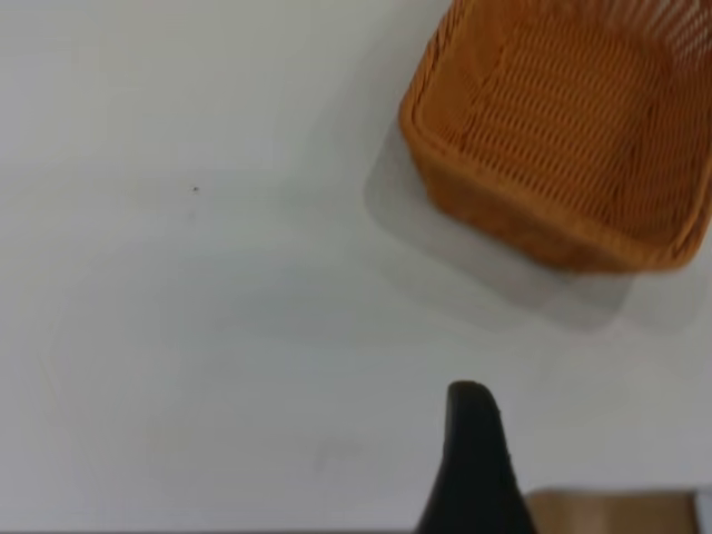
1. Give me the range from the camera to pixel <220, 140>.
Looking through the camera, pixel <220, 140> is about 0.46 metres away.
2. Camera distance of the basket seen at <567, 122>?
The basket seen at <567, 122> appears at a camera distance of 0.49 metres.
3. how about pixel <685, 476>, is it farther than 0.2 metres from the camera
Yes.
4. camera to pixel <283, 397> distance pls
Pixel <283, 397> lies at roughly 0.38 metres from the camera.
5. camera to pixel <141, 429> distance pls
Pixel <141, 429> sits 0.36 metres from the camera.
6. Which is nearer to the camera, would you say: pixel <10, 475> or pixel <208, 342>?
When pixel <10, 475> and pixel <208, 342> are compared by distance to the camera, the closer is pixel <10, 475>.
